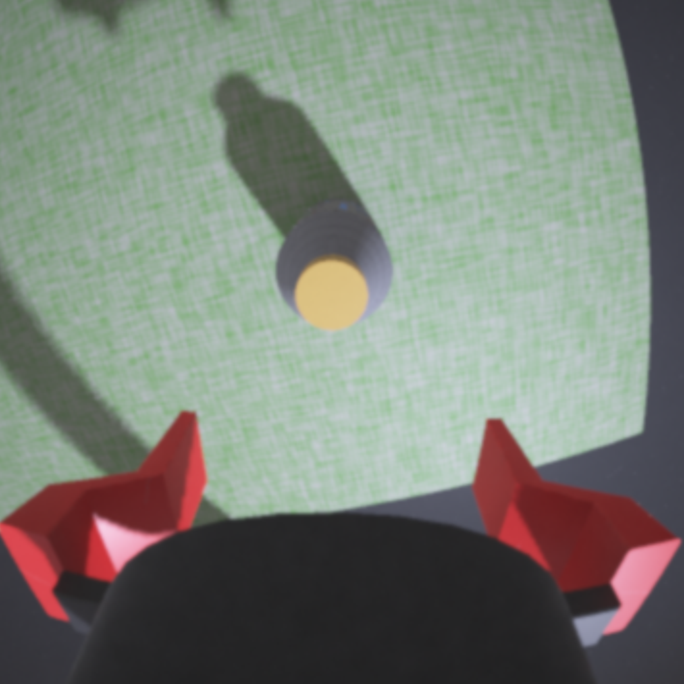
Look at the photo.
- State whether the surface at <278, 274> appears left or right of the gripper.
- Left.
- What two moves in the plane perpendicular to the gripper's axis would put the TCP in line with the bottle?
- Left: 5mm, then up: 20mm.
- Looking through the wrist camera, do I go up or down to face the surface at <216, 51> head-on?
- Up.
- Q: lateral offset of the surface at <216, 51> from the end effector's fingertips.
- Left: 90mm.
